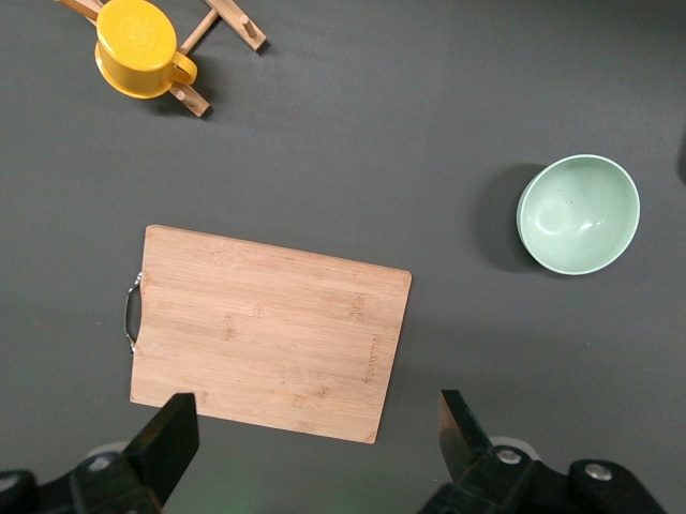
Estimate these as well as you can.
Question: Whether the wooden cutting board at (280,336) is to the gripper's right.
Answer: no

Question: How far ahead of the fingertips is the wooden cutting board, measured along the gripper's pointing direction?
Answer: 0.359 m

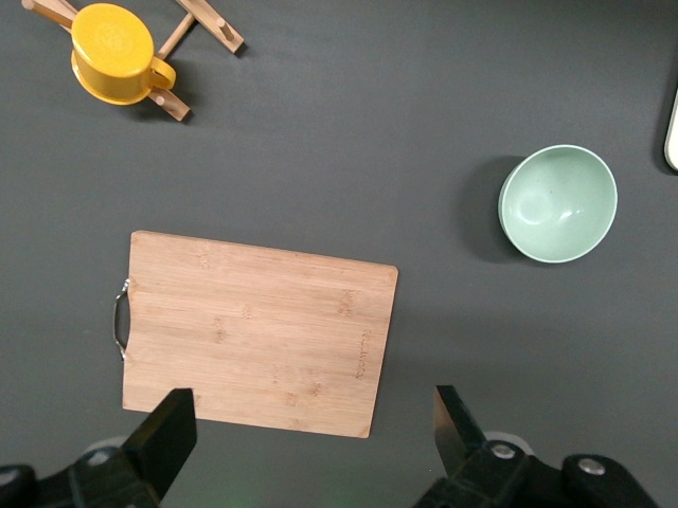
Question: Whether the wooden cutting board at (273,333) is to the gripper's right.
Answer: no

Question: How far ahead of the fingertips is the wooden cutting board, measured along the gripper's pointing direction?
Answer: 0.356 m

